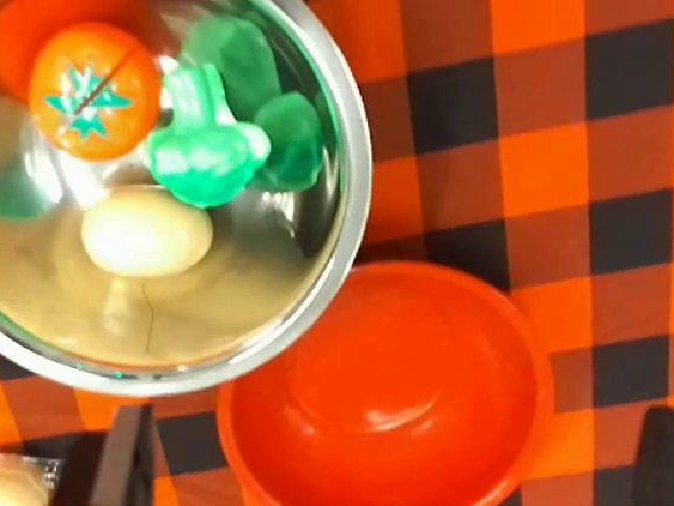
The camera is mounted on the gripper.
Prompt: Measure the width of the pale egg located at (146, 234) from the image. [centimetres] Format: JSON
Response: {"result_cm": 4}

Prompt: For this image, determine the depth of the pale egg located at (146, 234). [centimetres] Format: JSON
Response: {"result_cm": 42}

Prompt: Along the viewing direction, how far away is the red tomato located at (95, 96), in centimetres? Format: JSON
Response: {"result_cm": 37}

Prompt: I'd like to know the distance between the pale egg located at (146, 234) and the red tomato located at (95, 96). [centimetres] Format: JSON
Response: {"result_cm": 7}

